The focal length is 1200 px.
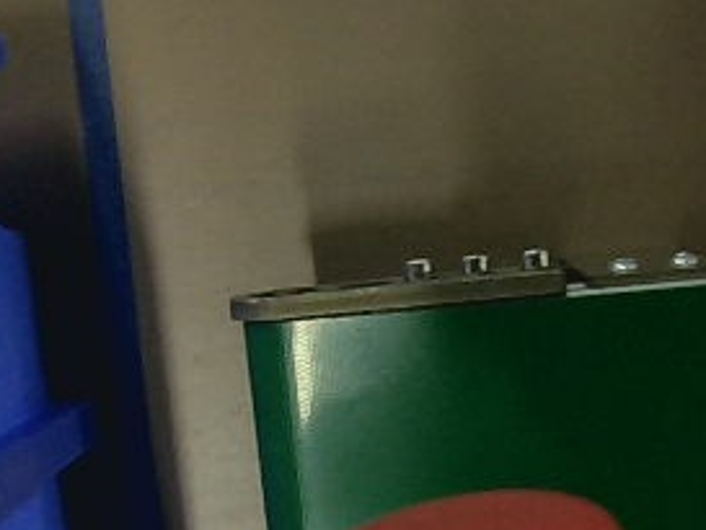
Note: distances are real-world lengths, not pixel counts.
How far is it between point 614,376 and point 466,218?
0.278ft

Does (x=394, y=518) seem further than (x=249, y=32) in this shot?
No

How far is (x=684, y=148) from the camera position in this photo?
34.8cm

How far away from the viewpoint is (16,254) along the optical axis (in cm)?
35.5

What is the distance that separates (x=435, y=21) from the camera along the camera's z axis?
1.151 ft

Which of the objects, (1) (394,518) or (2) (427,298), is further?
(2) (427,298)

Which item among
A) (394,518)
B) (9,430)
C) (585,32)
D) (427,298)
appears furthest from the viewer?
(585,32)

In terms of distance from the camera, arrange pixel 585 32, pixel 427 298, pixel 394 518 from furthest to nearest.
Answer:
pixel 585 32
pixel 427 298
pixel 394 518

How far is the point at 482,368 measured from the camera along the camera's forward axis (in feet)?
0.948

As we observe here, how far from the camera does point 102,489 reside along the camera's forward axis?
37.1 centimetres

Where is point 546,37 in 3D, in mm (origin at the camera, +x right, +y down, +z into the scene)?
(56, -65, 349)

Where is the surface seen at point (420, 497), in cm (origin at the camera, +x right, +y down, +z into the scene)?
(1.7, 5.8, 29.4)

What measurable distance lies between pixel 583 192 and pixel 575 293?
2.83 inches

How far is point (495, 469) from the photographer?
291mm

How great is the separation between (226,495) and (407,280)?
11.2 cm

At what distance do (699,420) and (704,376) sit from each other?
11 millimetres

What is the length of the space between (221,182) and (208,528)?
0.106 metres

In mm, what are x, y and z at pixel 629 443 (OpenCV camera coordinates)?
(68, 44, 288)

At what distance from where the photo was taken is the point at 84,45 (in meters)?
0.360

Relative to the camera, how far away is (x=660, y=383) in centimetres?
28.6

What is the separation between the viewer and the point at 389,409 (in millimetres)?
292

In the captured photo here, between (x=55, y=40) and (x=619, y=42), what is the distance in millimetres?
162

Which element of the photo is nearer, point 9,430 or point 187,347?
point 9,430
